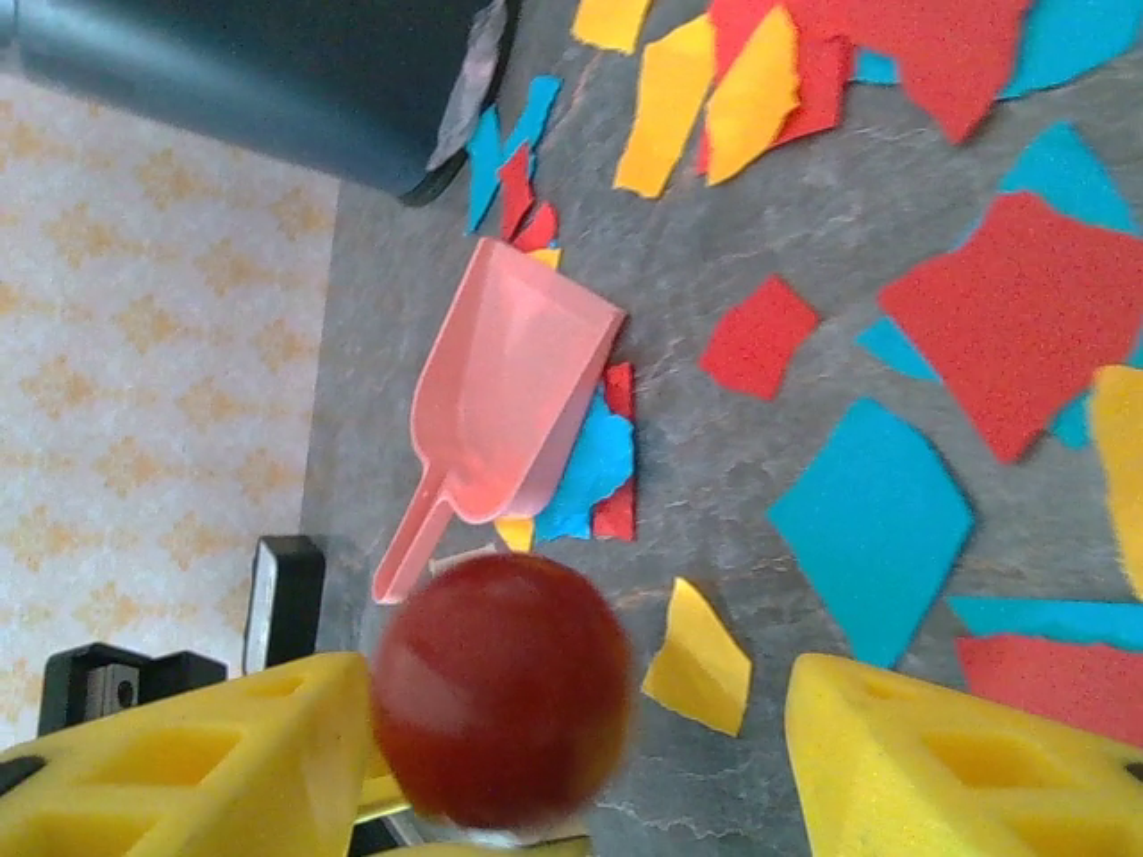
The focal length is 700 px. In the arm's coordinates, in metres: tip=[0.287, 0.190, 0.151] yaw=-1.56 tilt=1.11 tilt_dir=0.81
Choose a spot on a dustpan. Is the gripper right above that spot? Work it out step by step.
Dustpan: at (509, 382)
Spot straight below the gripper: (1036, 636)
Offset right in the image: about -0.245 m
Offset up in the image: about 0.121 m
Image right, in the arm's axes = (cos(yaw), sin(yaw)) = (cos(-1.56), sin(-1.56)) = (0.011, -1.000)
Image up, in the arm's axes = (-sin(yaw), cos(yaw)) = (1.000, 0.011)
Move = offset right * image right + offset up * image up = -0.245 * (0.011, -1.000) + 0.121 * (1.000, 0.011) = (0.118, 0.246) m
Target = tip + move = (0.287, 0.190) + (0.118, 0.246) = (0.405, 0.436) m
Length of the move = sqrt(0.118^2 + 0.246^2) = 0.273 m
Lined up (within 0.02 m)? 0.273 >= 0.02, so no
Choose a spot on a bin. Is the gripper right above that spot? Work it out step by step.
Bin: at (270, 74)
Spot straight below the gripper: (1036, 636)
Offset right in the image: about -0.299 m
Offset up in the image: about 0.296 m
Image right, in the arm's axes = (cos(yaw), sin(yaw)) = (cos(-1.56), sin(-1.56)) = (0.011, -1.000)
Image up, in the arm's axes = (-sin(yaw), cos(yaw)) = (1.000, 0.011)
Move = offset right * image right + offset up * image up = -0.299 * (0.011, -1.000) + 0.296 * (1.000, 0.011) = (0.293, 0.302) m
Target = tip + move = (0.287, 0.190) + (0.293, 0.302) = (0.580, 0.492) m
Length of the move = sqrt(0.293^2 + 0.302^2) = 0.421 m
Lined up (within 0.02 m)? 0.421 >= 0.02, so no
